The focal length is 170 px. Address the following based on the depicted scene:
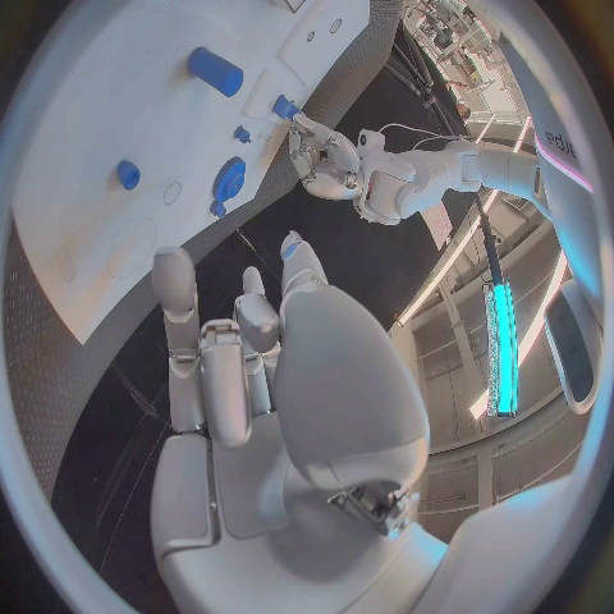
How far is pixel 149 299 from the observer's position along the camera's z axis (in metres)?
0.21

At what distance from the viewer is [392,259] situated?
3.375 ft

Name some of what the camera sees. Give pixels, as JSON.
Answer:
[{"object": "blue cylinder", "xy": [214, 70]}, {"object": "task board", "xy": [104, 168]}]

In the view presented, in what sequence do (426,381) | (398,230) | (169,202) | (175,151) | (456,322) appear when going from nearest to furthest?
(175,151)
(169,202)
(398,230)
(456,322)
(426,381)

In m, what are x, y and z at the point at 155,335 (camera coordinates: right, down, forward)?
(-0.615, 0.102, 0.571)

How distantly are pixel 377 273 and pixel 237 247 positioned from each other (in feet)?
2.88

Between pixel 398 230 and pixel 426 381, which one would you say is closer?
pixel 398 230

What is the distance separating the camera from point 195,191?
173 millimetres

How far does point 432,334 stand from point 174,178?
3.52 m

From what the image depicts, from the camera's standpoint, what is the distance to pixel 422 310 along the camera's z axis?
281.9 centimetres

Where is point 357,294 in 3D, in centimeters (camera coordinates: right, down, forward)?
(37.2, -5.7, 110.2)

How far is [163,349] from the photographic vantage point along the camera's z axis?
58.0cm

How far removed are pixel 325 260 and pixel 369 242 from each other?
0.29 m

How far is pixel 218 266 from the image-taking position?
798mm

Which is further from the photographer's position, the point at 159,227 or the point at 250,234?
the point at 250,234

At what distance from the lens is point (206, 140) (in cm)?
13.0

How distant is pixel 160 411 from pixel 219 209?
0.69m

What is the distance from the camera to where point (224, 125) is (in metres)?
0.14
